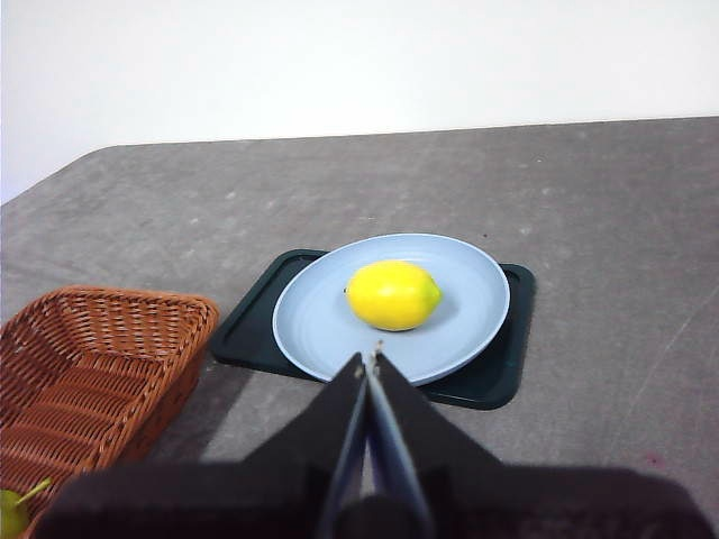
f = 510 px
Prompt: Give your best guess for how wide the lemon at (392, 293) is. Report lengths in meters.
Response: Maybe 0.066 m.

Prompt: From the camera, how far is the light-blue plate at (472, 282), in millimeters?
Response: Close to 442 mm.

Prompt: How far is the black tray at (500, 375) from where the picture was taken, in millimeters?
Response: It's roughly 369 mm from the lens.

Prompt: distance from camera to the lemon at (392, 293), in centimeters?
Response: The lemon at (392, 293) sits about 38.5 cm away.

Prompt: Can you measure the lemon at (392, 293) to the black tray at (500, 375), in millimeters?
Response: Looks like 99 mm.

